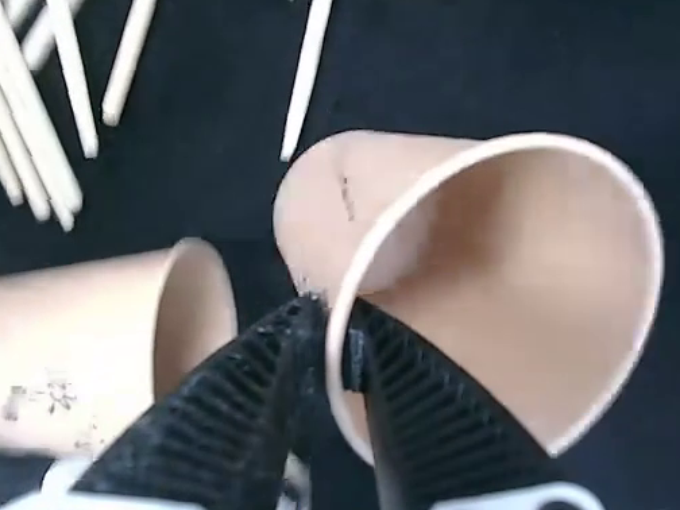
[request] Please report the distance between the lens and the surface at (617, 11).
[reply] about 20.4 centimetres
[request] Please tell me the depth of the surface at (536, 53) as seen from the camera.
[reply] about 20.8 centimetres
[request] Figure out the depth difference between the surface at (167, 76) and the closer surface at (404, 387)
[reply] about 10.0 centimetres
